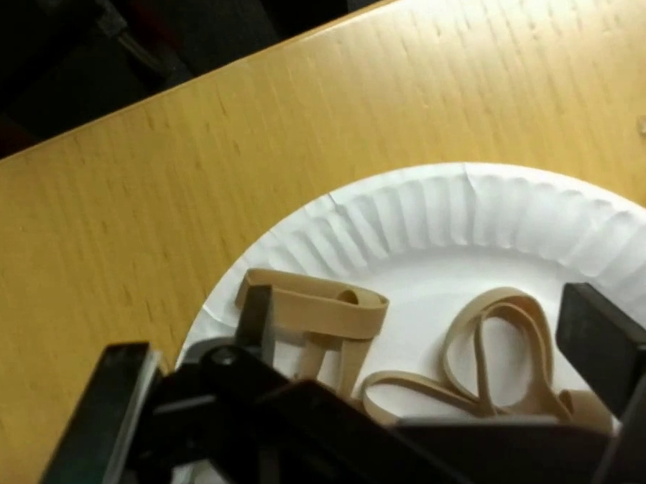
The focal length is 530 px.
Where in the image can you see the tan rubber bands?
(356, 365)

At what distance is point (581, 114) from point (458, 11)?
2.40 inches

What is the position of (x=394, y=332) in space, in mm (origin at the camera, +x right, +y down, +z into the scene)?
(28, 35, 203)

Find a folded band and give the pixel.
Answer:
(314, 309)

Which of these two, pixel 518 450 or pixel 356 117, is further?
pixel 356 117

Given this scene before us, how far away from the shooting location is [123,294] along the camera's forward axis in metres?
0.218

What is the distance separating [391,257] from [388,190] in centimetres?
2.6

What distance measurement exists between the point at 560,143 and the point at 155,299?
6.72 inches

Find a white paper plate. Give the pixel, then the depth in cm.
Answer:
[418, 203], 19.5 cm

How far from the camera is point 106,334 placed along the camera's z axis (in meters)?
0.219

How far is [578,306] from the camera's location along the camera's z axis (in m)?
0.152

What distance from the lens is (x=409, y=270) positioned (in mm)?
201

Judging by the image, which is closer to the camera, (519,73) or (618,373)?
(618,373)

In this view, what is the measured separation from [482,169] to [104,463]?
0.153 meters

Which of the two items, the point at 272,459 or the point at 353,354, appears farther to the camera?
the point at 353,354

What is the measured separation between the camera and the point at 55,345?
0.222m

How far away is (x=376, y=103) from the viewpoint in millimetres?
207

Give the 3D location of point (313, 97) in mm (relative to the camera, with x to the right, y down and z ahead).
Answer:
(-4, -57, 209)

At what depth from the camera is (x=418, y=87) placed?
0.205 meters

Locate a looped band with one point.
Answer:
(538, 383)

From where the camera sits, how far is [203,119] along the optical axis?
0.215 metres
